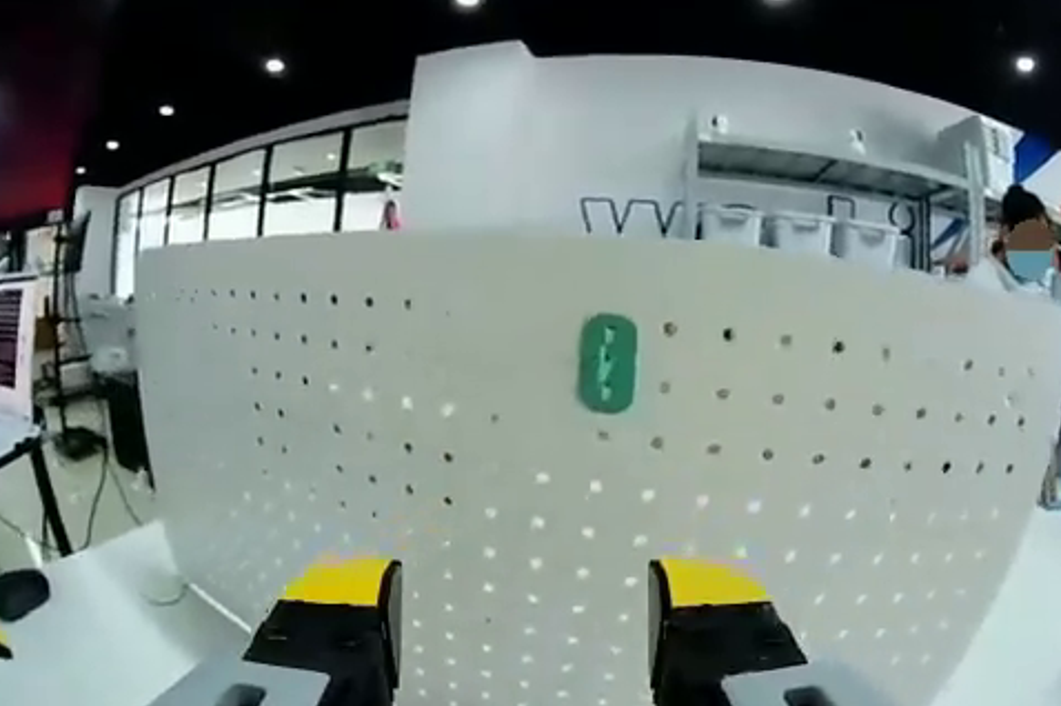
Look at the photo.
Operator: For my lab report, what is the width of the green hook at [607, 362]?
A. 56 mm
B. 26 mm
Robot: B
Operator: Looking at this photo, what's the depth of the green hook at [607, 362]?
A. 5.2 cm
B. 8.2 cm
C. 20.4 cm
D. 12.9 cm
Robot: C
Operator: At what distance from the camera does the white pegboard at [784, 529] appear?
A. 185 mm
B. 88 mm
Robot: A
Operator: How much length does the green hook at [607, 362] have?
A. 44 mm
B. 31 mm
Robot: A
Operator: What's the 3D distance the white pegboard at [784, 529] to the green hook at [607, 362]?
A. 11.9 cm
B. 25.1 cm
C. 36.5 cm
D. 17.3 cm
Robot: A
